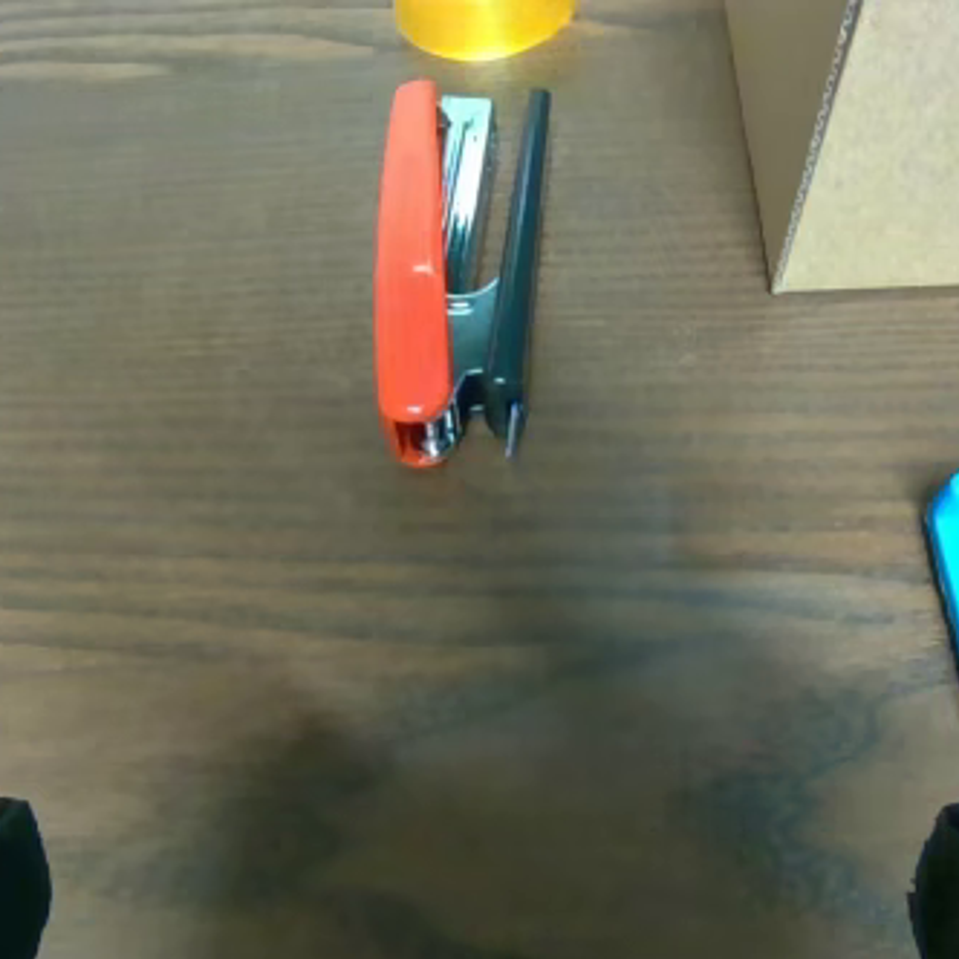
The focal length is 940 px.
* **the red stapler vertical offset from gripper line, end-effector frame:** Up: 22 mm
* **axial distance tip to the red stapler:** 128 mm
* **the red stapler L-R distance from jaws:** Left: 4 mm
